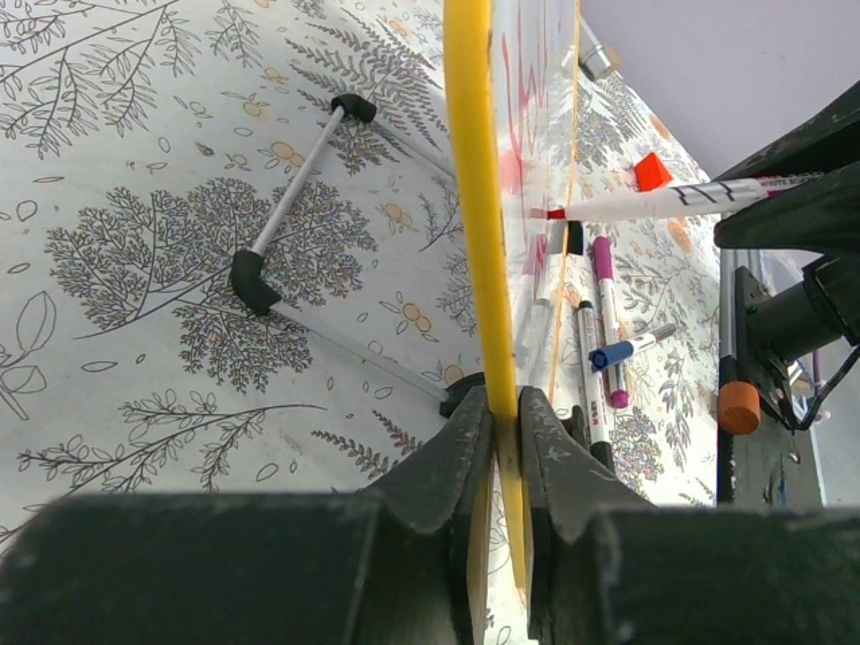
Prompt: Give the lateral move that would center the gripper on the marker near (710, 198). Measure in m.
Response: 0.065 meters to the right

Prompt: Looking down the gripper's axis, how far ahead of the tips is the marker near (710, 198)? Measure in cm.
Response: around 7.0 centimeters

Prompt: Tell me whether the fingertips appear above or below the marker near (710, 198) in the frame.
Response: below

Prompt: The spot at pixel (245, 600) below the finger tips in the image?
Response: yes

